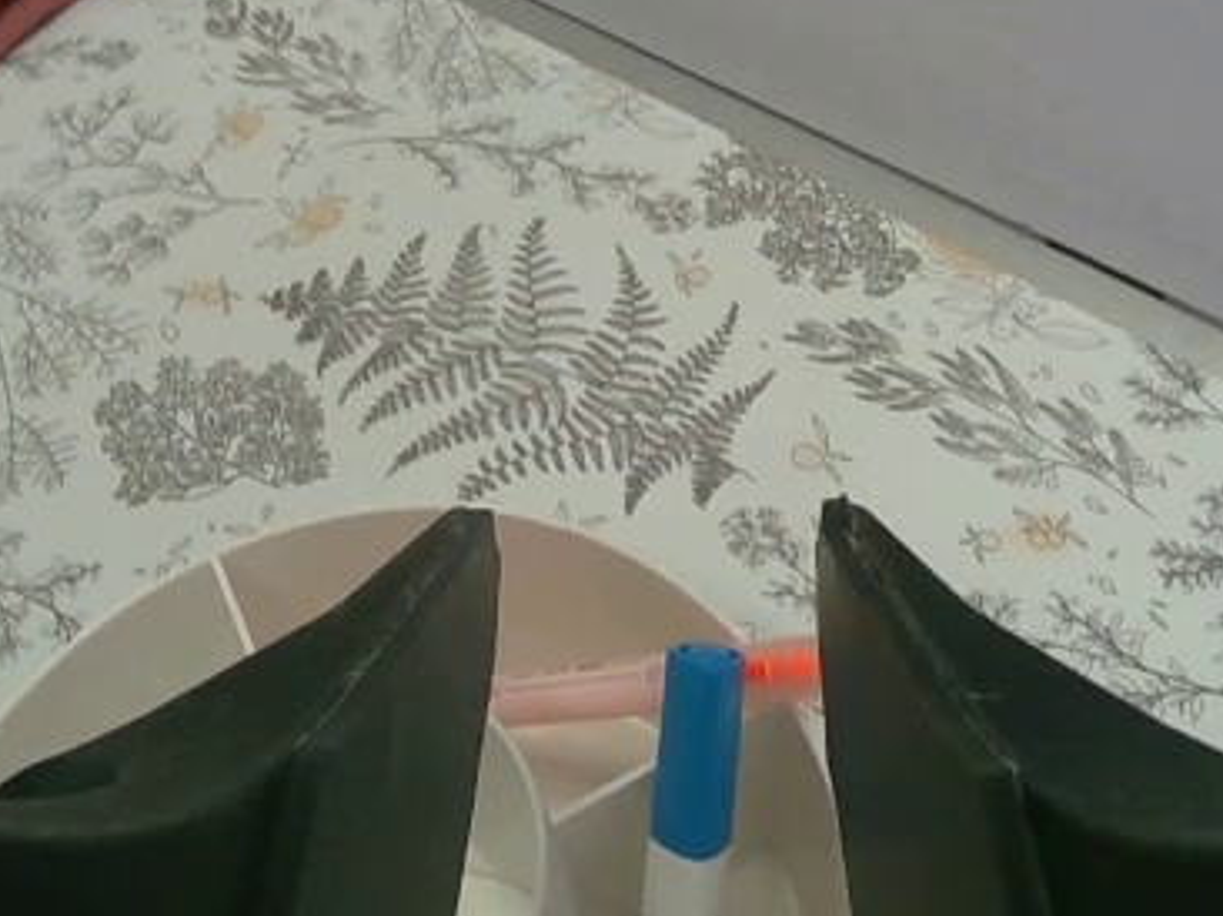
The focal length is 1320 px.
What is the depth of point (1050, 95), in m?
0.392
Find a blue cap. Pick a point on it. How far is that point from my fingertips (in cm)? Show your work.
Where the fingertips would meet: at (654, 538), depth ~ 14.9 cm
Blue cap: at (706, 673), depth ~ 19.3 cm
Forward = object depth - fingertip depth = 19.3 - 14.9 = 4.4 cm
Right of the fingertips ~ 0.7 cm
Down from the fingertips ~ 2.6 cm
Straight-line distance = sqrt(forward**2 + right**2 + down**2) = sqrt(4.4**2 + 0.7**2 + 2.6**2) = 5.2 cm
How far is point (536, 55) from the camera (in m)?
0.470
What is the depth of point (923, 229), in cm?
40.9
